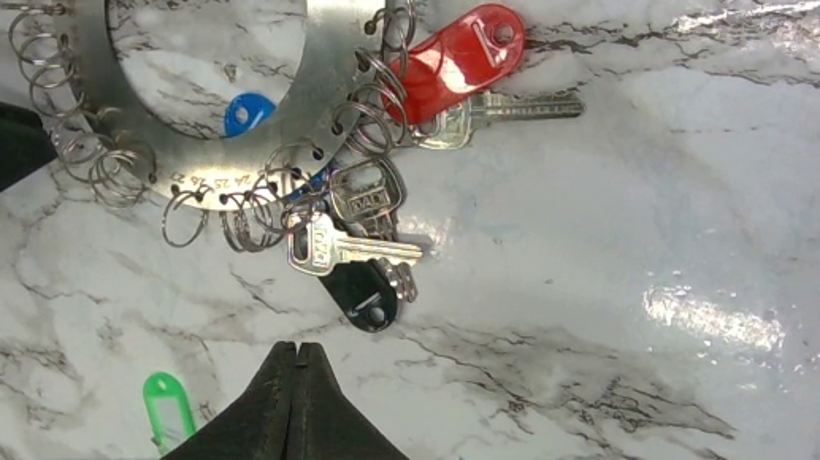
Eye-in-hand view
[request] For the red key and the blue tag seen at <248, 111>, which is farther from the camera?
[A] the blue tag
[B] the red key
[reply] A
